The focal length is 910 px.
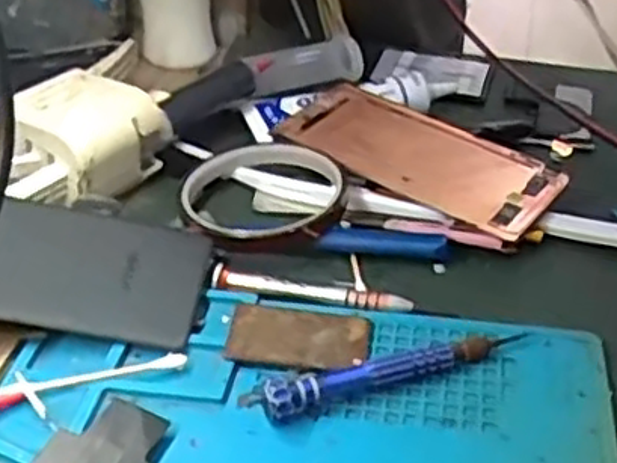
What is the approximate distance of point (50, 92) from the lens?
0.49 m

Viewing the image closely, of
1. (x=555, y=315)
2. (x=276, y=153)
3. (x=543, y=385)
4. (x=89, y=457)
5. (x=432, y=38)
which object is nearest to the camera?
(x=89, y=457)

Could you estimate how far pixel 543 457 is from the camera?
0.34 meters

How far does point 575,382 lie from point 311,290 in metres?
0.13

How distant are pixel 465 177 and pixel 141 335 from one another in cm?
19.6

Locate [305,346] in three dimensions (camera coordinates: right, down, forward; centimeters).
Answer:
(-0.1, 4.9, 39.2)

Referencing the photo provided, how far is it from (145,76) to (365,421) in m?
0.35

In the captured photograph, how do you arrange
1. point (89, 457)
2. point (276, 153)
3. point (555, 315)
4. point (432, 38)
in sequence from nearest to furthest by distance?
point (89, 457), point (555, 315), point (276, 153), point (432, 38)

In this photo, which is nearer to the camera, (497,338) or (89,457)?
(89,457)

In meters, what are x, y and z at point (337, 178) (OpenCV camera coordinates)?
(0.015, -0.028, 0.484)

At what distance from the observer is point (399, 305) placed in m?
0.41

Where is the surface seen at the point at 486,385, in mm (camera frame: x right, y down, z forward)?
(75, 65, 376)

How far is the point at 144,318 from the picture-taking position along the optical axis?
40.2 centimetres

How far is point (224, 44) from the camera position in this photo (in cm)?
67.1

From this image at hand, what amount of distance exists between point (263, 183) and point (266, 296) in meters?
0.10

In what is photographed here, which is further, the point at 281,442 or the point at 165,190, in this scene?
the point at 165,190

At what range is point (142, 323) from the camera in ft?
1.31

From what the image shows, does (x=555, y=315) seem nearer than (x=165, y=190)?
Yes

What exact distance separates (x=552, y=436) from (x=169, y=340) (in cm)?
16.6

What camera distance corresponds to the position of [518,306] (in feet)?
1.40

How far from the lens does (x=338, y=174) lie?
0.48m

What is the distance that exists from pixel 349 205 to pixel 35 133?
160mm

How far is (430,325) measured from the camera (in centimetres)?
40.8
